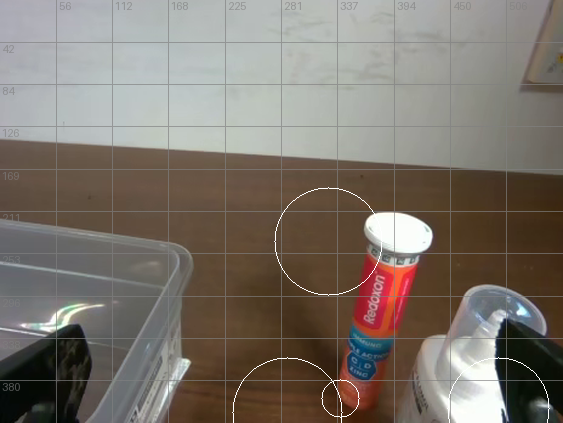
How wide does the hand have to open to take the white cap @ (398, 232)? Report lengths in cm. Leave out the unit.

3.5

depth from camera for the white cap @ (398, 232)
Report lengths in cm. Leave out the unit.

19.9

